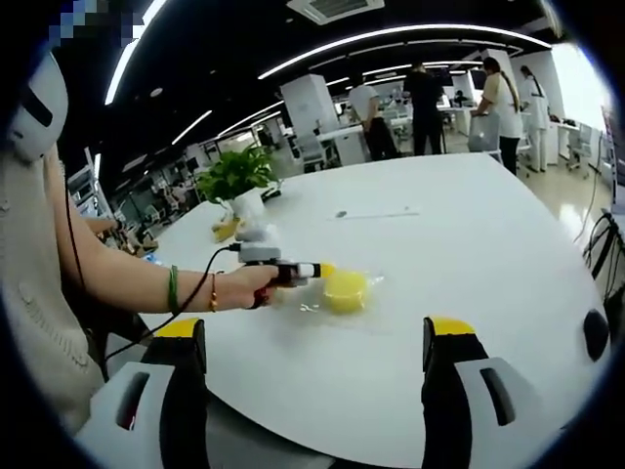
<question>In this picture, how far from the camera is the white table at [459, 254]?</question>
<answer>approximately 35.0cm</answer>
<question>From the viewpoint of this shot, is the dark disc at [340, 214] under 51cm away? Write 1 for yes and 0 for no.</question>
<answer>0</answer>
<question>Depth reading at the yellow silicone block at [345, 290]?</question>
<answer>approximately 34.3cm</answer>
<question>How much distance lies between the potted plant at [232, 178] and the yellow silicone block at [345, 290], point to point?</question>
<answer>approximately 62.3cm</answer>
<question>Could you figure out which of the potted plant at [232, 178] and the surface at [322, 138] is farther away?</question>
<answer>the surface at [322, 138]</answer>
<question>I'd like to know which is nearer the camera: the surface at [386, 337] or the surface at [355, 394].</question>
<answer>the surface at [355, 394]</answer>
<question>What is the distance between the dark disc at [340, 214] and the white table at [459, 254], measured point to point?</question>
<answer>approximately 40.2cm</answer>
<question>What depth does the camera see the surface at [290, 243] at?</question>
<answer>approximately 61.7cm</answer>
